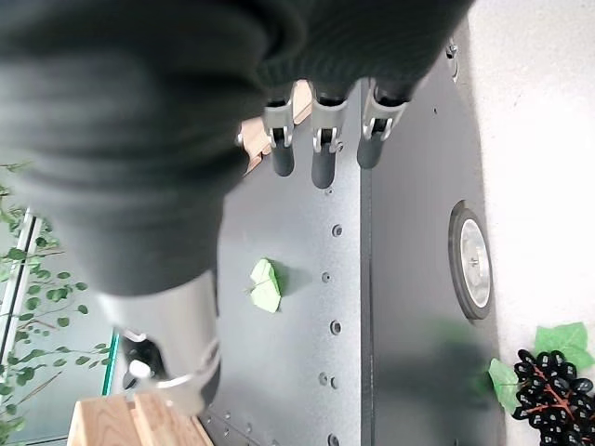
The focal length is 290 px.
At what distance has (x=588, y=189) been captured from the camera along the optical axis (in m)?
0.462

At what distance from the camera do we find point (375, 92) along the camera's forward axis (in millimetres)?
118

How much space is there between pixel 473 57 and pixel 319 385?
796 mm

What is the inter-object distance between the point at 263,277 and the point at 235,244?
0.346ft

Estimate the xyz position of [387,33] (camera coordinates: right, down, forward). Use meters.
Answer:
(0.022, -0.044, 0.063)

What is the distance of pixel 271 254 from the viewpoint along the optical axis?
35.3cm

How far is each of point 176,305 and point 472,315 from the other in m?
0.483

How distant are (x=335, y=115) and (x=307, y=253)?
0.598 feet

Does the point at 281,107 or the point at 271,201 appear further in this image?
the point at 271,201

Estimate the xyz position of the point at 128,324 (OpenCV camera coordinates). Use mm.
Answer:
(-35, 20, 66)

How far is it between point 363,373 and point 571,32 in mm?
733

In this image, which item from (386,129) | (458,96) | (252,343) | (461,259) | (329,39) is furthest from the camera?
(458,96)

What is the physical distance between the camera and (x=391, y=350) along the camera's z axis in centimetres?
26.0

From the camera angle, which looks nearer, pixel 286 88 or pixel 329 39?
pixel 329 39

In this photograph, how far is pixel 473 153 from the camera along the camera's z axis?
569 mm

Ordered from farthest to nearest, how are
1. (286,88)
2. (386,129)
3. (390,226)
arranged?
1. (390,226)
2. (386,129)
3. (286,88)

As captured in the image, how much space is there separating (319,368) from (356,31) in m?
0.253

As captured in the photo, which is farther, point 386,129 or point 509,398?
point 509,398

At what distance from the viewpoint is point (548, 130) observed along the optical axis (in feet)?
1.717

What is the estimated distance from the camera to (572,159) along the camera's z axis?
1.596 feet

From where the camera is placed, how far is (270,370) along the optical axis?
0.304 m

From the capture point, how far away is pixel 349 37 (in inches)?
2.43

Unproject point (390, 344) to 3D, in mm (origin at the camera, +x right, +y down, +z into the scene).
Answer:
(95, 94, 260)
